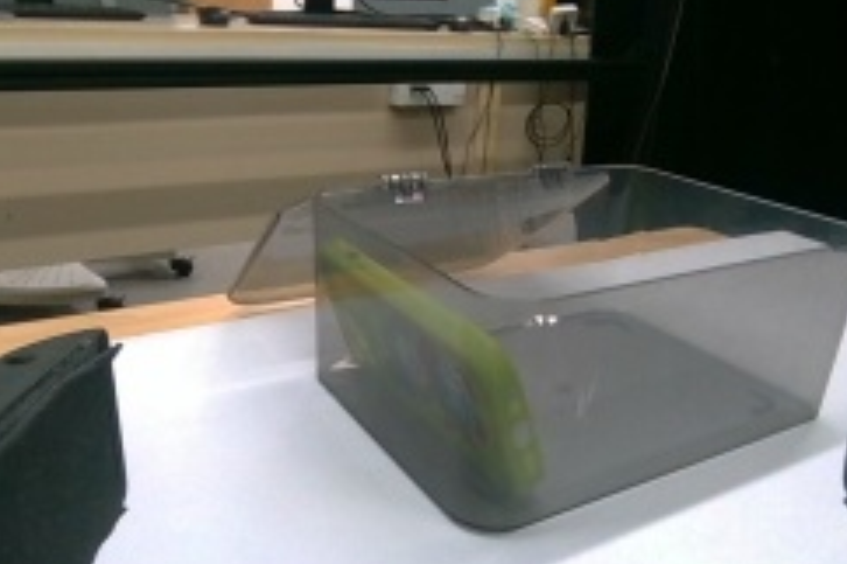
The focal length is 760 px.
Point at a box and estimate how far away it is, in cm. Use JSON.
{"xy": [589, 338], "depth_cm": 27.6}
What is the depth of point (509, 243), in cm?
46.0
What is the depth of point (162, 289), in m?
2.141
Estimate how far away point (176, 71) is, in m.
1.089
